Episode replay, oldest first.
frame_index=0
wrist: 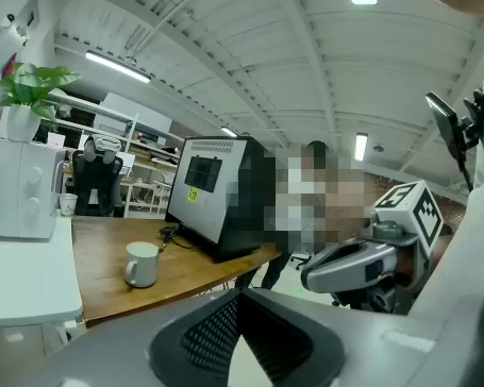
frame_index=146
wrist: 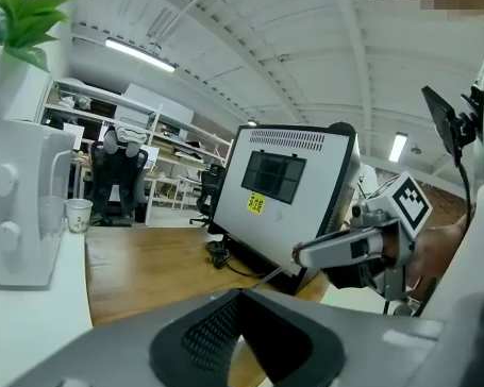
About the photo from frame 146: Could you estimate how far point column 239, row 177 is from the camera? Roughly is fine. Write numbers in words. fifty-nine centimetres
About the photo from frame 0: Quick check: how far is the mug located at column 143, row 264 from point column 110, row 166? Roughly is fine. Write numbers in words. one hundred fifty-seven centimetres
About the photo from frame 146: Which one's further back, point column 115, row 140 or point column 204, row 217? point column 204, row 217
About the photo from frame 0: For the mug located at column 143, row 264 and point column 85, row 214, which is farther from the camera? point column 85, row 214
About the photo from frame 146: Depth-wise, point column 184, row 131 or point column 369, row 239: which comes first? point column 369, row 239
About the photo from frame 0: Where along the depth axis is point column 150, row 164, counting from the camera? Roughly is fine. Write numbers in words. three hundred fifteen centimetres
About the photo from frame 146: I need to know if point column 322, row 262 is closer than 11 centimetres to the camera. no
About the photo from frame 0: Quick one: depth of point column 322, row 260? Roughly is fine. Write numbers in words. seventeen centimetres
